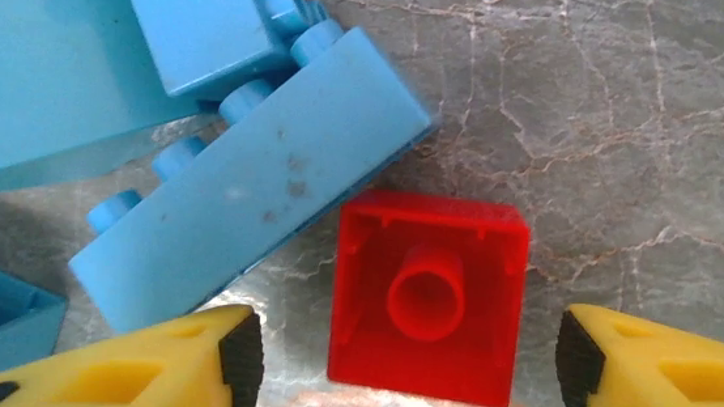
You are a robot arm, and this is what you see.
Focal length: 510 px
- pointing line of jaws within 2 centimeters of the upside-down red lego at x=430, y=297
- Yes.
